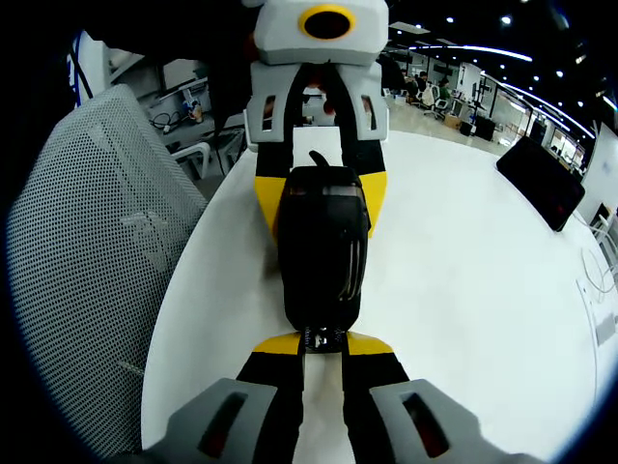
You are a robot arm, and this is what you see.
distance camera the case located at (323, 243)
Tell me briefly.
8.8 cm, roughly.

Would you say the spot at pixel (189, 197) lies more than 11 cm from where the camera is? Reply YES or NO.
YES

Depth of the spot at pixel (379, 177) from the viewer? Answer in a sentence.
The camera is 12.6 cm from the spot at pixel (379, 177).

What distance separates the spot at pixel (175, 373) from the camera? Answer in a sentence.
The spot at pixel (175, 373) sits about 9.6 cm away.

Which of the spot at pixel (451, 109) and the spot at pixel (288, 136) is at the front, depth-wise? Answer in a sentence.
It looks like the spot at pixel (288, 136) is nearer.

